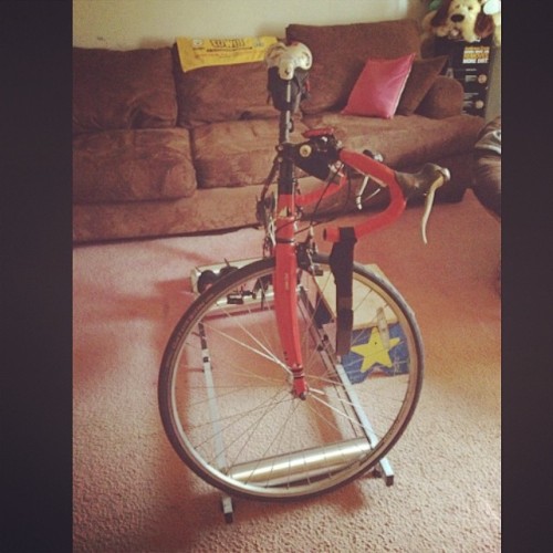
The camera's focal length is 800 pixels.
Q1. Okay, and how long is the sofa cushion at <403, 135>?
A: 75 cm B: 131 cm
A1. A

Q2. Tell me which is bigger: the pink throw pillow or the bicycle fork.
A: the bicycle fork B: the pink throw pillow
A2. A

